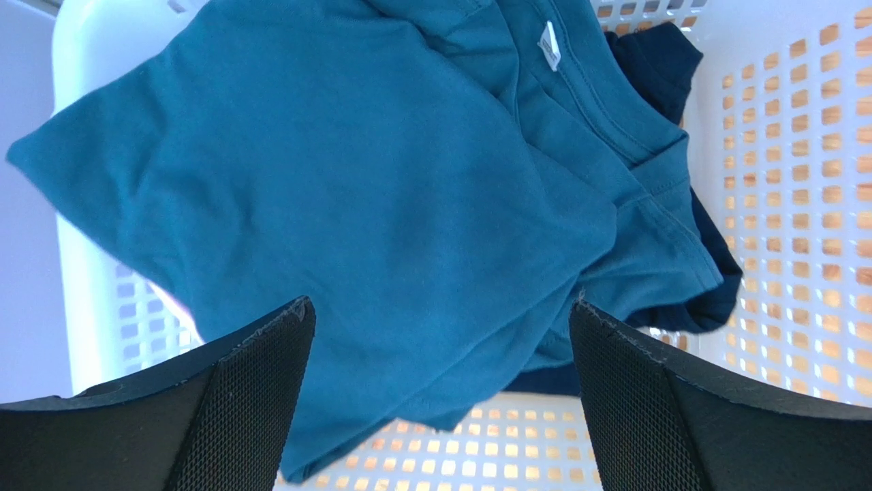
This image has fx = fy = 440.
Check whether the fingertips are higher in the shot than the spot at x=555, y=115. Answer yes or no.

No.

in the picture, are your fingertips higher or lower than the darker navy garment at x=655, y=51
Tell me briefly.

In the picture, the fingertips appear lower than the darker navy garment at x=655, y=51.

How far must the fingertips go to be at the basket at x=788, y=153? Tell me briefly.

The gap is 7.0 inches.

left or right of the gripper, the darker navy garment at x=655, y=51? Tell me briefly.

For the darker navy garment at x=655, y=51, it's right.

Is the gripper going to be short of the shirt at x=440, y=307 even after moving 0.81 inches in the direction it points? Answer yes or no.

yes

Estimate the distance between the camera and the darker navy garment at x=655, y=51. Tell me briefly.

Around 9.0 inches.

